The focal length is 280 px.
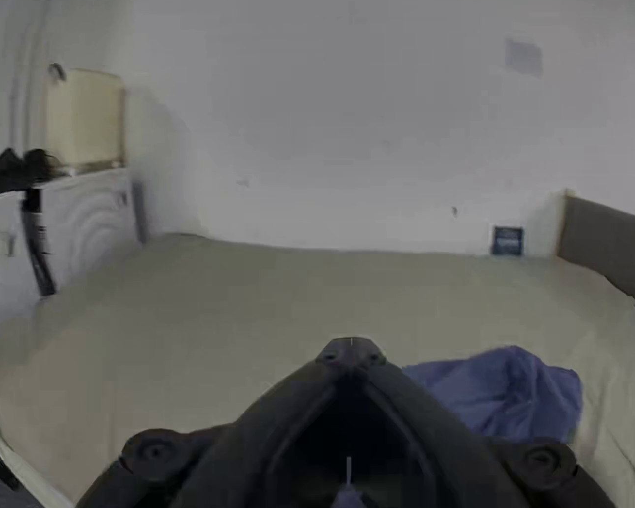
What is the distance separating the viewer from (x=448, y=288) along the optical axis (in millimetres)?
806

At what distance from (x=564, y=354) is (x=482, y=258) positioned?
65.7 centimetres

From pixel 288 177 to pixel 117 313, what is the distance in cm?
86.0

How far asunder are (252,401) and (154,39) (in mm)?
1661

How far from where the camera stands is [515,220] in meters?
1.104

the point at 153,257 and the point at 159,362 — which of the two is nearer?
the point at 159,362

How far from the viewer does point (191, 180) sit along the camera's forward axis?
1.268 meters

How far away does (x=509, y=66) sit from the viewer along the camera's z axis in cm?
85.9

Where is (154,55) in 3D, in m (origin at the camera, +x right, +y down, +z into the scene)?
(-0.900, -0.988, 1.063)

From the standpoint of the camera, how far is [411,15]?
0.859 m

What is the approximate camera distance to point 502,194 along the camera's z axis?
1.075 m

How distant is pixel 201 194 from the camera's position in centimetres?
128.5

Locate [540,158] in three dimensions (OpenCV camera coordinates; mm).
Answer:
(1049, -435, 980)

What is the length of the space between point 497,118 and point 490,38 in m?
0.396

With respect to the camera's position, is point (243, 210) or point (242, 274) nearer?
point (242, 274)

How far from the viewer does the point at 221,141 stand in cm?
118.1

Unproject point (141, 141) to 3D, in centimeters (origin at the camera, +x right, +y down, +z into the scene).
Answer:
(-95.4, -55.9, 123.6)

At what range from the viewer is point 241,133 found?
3.794ft

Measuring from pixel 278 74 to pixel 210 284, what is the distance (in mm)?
901

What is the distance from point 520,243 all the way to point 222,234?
1476 millimetres

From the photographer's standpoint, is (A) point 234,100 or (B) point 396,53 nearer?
(B) point 396,53
